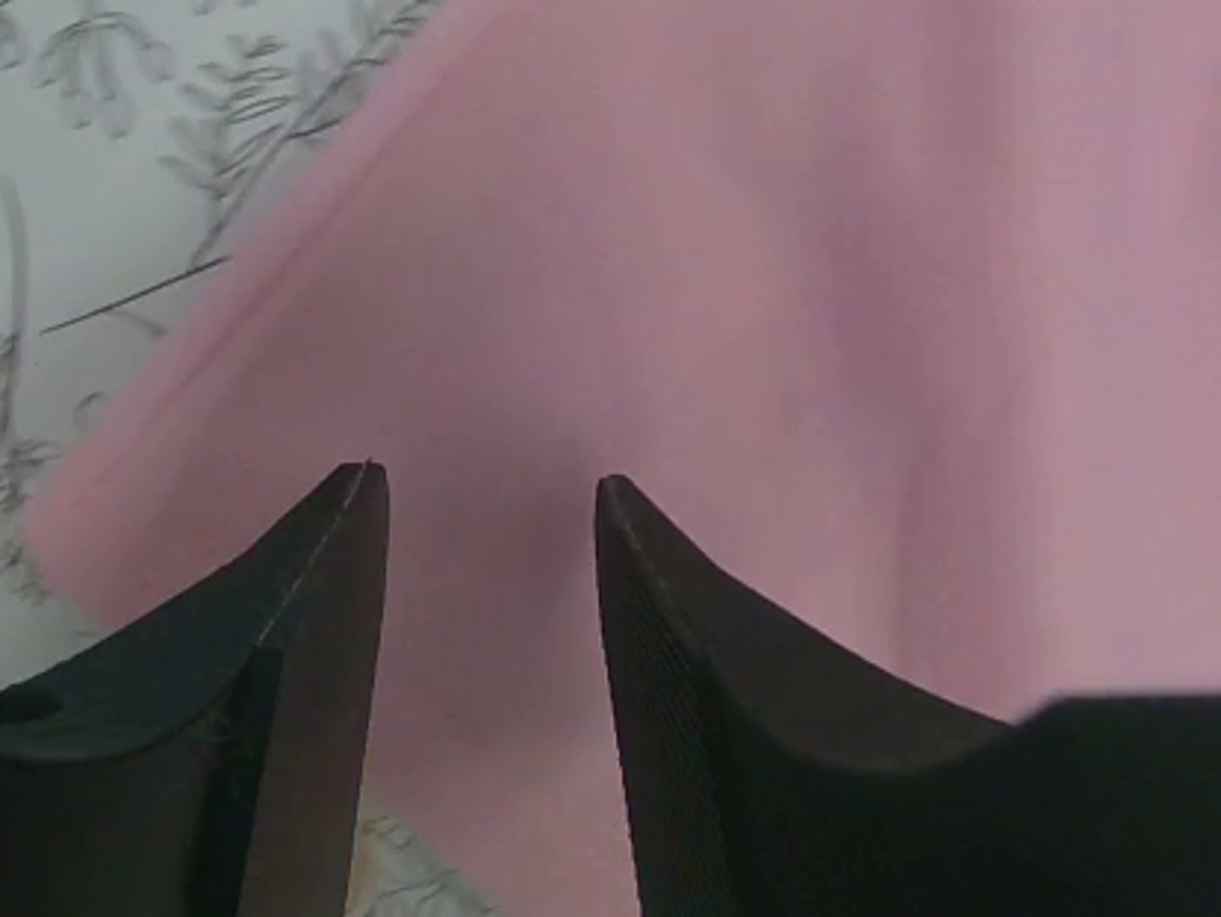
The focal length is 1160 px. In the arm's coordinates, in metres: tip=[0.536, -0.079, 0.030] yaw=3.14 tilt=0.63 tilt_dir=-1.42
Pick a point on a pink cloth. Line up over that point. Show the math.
Pink cloth: at (924, 163)
Spot straight below the gripper: (492, 462)
Gap right in the picture ≈ 0.054 m
Gap up in the picture ≈ 0.041 m
Picture right, in the arm's axes = (cos(yaw), sin(yaw)) = (cos(3.14), sin(3.14)) = (-1.000, 0.002)
Picture up, in the arm's axes = (-sin(yaw), cos(yaw)) = (-0.002, -1.000)
Move = gap right × picture right + gap up × picture up = 0.054 × (-1.000, 0.002) + 0.041 × (-0.002, -1.000) = (-0.054, -0.041) m
Goal = tip + move = (0.536, -0.079) + (-0.054, -0.041) = (0.482, -0.120) m
Distance to move = √((-0.054)² + (-0.041)²) = 0.068 m
Lined up already (within 0.02 m)? 0.068 ≥ 0.02, so no
